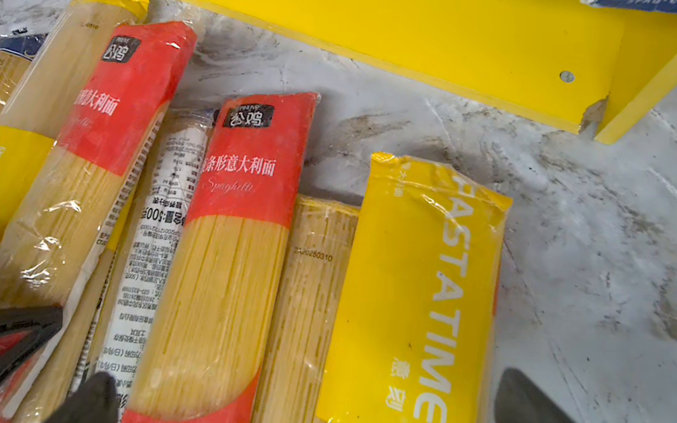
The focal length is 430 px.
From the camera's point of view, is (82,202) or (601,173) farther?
(601,173)

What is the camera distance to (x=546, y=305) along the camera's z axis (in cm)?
29.6

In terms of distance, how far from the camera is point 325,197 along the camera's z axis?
1.069 feet

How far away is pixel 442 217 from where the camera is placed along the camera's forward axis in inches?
10.16

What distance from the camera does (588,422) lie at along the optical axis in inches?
10.92

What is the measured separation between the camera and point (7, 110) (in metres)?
0.320

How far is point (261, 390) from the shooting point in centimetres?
25.9

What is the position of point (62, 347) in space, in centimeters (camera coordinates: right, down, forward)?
(-17.3, 7.8, 26.9)

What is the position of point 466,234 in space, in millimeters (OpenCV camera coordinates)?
(71, 10, 255)

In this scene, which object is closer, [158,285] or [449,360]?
[449,360]

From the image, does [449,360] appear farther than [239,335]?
No

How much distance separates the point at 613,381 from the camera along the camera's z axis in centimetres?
28.2

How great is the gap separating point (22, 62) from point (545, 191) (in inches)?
17.53

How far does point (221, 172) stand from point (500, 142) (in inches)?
8.14

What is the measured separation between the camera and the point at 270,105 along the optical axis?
0.308m

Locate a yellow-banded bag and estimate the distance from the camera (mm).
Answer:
(420, 299), 244 mm

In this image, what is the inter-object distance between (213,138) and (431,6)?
212 millimetres

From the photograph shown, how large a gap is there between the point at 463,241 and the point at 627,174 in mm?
152
